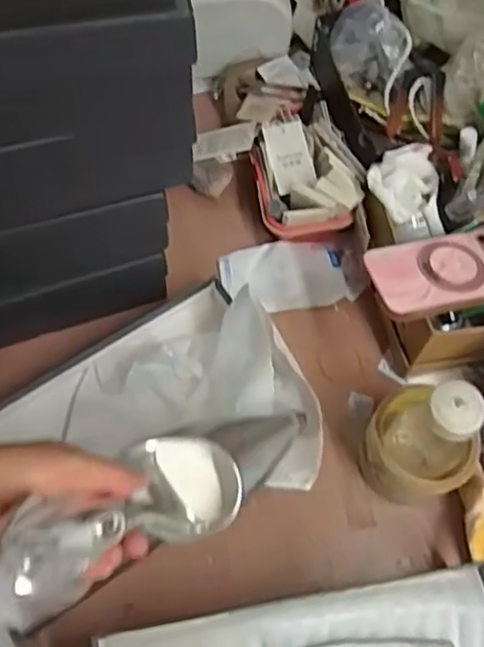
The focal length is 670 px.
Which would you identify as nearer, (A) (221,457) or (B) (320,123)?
(A) (221,457)

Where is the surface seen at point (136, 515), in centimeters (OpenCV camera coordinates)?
(-7.1, 12.8, 47.0)

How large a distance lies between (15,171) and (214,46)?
389 millimetres

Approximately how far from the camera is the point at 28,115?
16.31 inches

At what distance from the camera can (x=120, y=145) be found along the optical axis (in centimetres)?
46.6

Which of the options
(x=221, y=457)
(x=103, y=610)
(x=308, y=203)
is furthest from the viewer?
(x=308, y=203)

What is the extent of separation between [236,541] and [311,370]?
0.587 feet

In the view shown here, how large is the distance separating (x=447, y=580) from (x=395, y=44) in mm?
530

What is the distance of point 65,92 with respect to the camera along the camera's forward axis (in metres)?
0.40

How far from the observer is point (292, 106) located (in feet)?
2.47

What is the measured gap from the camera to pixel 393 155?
633 millimetres

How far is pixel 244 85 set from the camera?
0.79 metres

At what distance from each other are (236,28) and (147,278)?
313 mm

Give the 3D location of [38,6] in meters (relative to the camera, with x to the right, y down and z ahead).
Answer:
(-0.109, -0.169, 0.344)

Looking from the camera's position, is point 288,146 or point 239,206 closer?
point 288,146

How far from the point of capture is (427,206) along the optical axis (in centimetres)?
63.2

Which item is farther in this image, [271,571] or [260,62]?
[260,62]

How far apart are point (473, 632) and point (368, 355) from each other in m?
0.26

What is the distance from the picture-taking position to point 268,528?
0.61m

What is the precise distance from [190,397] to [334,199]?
23.9cm

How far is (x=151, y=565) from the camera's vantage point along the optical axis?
600 mm

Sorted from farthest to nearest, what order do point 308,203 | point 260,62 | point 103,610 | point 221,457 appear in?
point 260,62 > point 308,203 > point 103,610 > point 221,457

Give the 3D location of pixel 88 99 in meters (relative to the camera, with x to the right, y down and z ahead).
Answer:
(-0.098, -0.143, 0.415)
